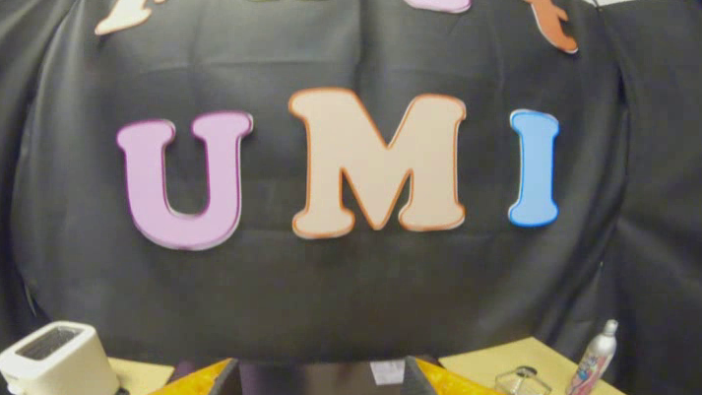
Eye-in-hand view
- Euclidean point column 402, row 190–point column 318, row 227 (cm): 18.6
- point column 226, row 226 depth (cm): 58.9
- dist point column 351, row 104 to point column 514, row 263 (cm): 55.3
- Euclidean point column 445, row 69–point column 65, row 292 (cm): 108.1
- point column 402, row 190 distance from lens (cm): 64.4
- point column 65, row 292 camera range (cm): 52.1
